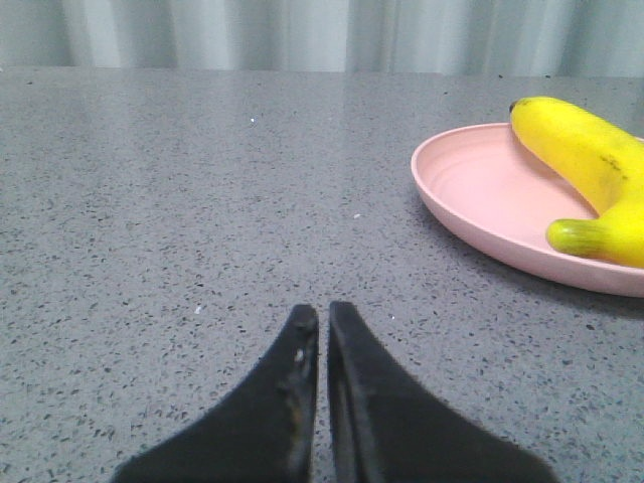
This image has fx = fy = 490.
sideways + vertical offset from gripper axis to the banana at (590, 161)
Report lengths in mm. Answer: 161 mm to the right and 1 mm up.
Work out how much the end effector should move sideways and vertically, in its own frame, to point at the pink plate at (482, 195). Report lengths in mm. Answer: 109 mm to the right and 27 mm down.
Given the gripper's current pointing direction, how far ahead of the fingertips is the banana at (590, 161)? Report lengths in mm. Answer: 190 mm.
